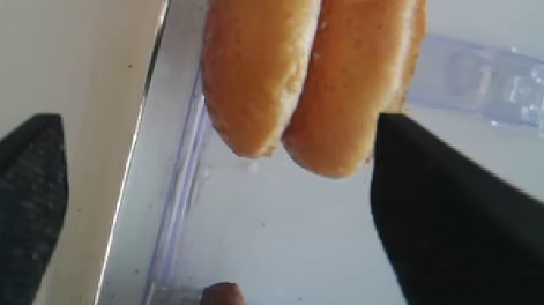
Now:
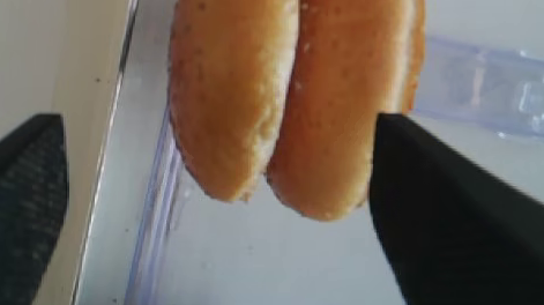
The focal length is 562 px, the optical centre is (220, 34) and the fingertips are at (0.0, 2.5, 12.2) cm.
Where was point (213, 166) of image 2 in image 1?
[243, 119]
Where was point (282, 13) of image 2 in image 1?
out of view
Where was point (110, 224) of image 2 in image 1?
[136, 200]
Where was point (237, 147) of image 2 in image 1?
[266, 98]
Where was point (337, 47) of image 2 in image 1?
[351, 23]
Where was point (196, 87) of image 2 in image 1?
[233, 48]
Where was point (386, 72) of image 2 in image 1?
[392, 42]
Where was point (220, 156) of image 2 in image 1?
[250, 108]
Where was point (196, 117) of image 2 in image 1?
[232, 75]
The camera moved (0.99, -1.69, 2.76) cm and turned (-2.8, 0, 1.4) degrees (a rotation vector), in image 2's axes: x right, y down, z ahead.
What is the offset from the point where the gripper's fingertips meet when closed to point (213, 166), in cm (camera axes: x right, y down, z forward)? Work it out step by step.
Same point in image 1: (243, 119)
Lens distortion: small
Without the rotation = (243, 119) rotated by (2.8, 0, -1.4) degrees = (245, 91)
Shift in y = 91 − 166 = -75 px
Pixels from centre = 91 − 34 = 57 px
Depth = (focal length × move down − pixels from centre × move ahead) / shift = (562 × (-1.69) − 57 × 2.76) / (-75) = (-949.78 − 157.32) / (-75) = -1107.1 / (-75) = 14.8 cm
Right of the camera = (x − centre x) × depth / focal length = (213 − 220) × 14.8 / 562 = -0.2 cm
Down from the camera = (y − centre y) × depth / focal length = (166 − 34) × 14.8 / 562 = 3.5 cm
Offset = (right, down, depth) − fingertips = (-0.2, 3.5, 14.8) − (0.0, 2.5, 12.2) = (-0.2, 1.0, 2.6) cm
Is that point where the fingertips would close? no
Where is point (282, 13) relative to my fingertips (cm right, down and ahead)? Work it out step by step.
Same point in image 1: out of view, so can't triangulate
Depth ≈ 13.3 cm
Right of the camera = (x − centre x) × depth / focal length = (282 − 220) × 13.3 / 562 = 1.5 cm
Down from the camera = (y − centre y) × depth / focal length = (13 − 34) × 13.3 / 562 = -0.5 cm
Offset = (right, down, depth) − fingertips = (1.5, -0.5, 13.3) − (0.0, 2.5, 12.2) = (1.5, -3.0, 1.1) cm
Is that point where the fingertips would close? no
